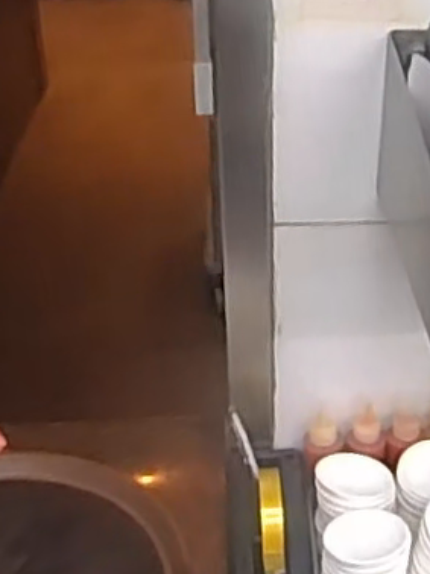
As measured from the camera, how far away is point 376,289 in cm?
83.9

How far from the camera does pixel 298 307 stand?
856mm

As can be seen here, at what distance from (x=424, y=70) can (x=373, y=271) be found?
24.5 cm

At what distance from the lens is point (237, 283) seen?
0.83 metres

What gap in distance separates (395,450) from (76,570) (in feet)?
1.12

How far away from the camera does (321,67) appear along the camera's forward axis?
2.394 feet

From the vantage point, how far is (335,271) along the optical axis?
2.730 feet

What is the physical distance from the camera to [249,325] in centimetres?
86.0

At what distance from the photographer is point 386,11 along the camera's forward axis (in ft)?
2.31

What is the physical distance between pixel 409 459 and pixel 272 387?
149 mm

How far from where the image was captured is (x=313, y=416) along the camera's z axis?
899mm

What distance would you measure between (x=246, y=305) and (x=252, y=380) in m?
0.08

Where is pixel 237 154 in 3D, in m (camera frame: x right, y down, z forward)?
(0.020, -0.110, 0.760)

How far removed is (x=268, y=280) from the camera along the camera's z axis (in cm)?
83.4

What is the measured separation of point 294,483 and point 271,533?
92 millimetres

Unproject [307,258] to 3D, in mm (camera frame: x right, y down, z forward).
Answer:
(84, -25, 824)

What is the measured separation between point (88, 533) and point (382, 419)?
33.0 centimetres

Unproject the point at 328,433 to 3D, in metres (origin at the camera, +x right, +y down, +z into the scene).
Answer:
(0.114, 0.146, 0.901)
